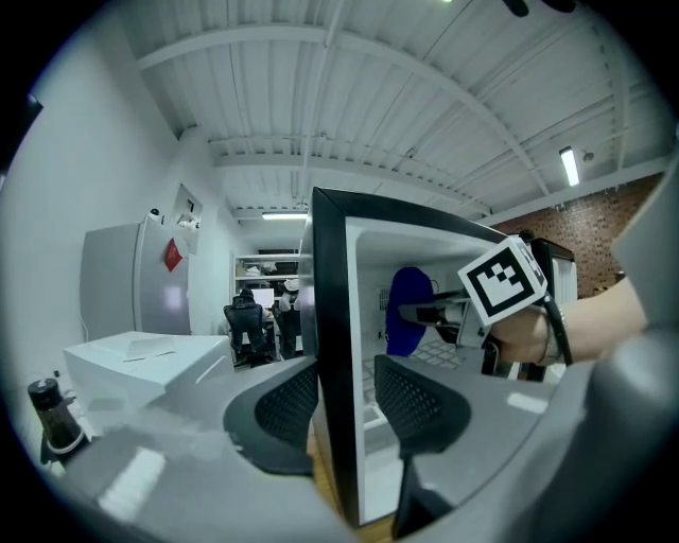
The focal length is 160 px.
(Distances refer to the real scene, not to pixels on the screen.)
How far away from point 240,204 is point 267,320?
2.422m

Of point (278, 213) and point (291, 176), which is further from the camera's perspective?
point (278, 213)

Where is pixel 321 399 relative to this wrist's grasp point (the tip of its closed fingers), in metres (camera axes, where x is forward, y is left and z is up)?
(-0.002, 0.026, -0.044)

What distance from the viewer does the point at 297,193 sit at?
273.7 cm

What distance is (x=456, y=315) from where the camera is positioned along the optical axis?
164mm

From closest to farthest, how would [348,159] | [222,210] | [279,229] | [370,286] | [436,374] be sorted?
1. [436,374]
2. [370,286]
3. [348,159]
4. [222,210]
5. [279,229]

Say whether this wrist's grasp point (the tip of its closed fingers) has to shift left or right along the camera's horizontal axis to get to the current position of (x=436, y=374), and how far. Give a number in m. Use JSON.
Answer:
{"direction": "right", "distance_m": 0.035}

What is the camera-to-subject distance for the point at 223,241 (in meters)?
2.453

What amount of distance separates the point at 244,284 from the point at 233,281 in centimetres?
23.5

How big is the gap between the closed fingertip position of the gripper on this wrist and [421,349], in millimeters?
309

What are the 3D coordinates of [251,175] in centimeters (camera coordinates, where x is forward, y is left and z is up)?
(204.6, 144.9, 157.7)

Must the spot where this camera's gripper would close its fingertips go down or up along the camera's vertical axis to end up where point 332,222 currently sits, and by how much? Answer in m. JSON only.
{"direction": "up", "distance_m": 0.089}

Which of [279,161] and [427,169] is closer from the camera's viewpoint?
[279,161]

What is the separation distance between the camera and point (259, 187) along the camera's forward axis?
2.384m

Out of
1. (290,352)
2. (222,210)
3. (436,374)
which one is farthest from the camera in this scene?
(222,210)

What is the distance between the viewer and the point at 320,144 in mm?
1673

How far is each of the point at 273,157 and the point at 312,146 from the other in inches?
21.15

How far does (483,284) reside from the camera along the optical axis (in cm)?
13.2

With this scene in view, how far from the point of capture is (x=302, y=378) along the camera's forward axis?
0.077 meters

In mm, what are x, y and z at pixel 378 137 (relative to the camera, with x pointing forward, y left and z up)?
(1568, -400, 1698)

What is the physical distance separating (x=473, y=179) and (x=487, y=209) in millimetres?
1453

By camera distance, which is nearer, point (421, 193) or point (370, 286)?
point (370, 286)

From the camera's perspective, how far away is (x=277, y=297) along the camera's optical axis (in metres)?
2.913

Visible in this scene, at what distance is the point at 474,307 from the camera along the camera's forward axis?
0.137 metres

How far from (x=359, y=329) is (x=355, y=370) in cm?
3.0

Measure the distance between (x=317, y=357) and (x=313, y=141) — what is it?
2.317m

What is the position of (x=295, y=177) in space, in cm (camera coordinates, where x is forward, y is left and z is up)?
(226.7, 79.5, 158.8)
